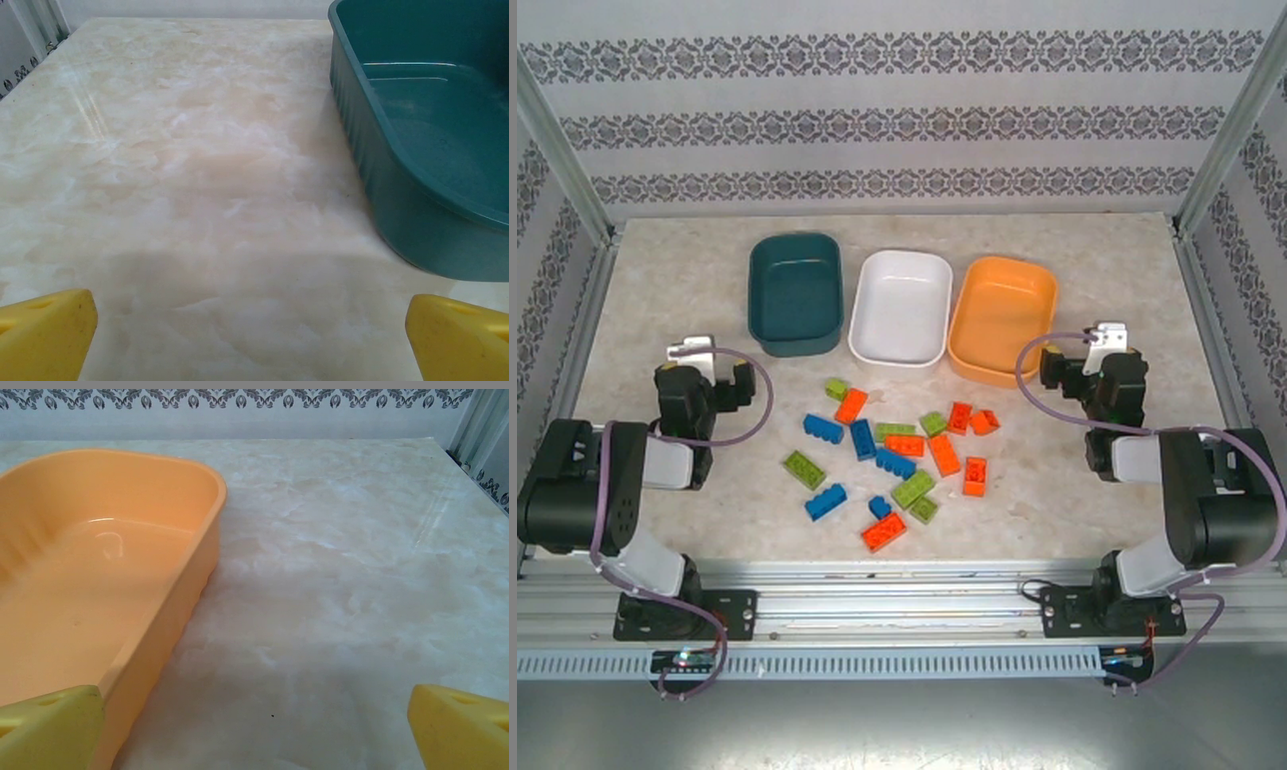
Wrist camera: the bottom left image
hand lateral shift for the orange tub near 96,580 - 5 in to the left
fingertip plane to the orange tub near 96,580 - 6 in
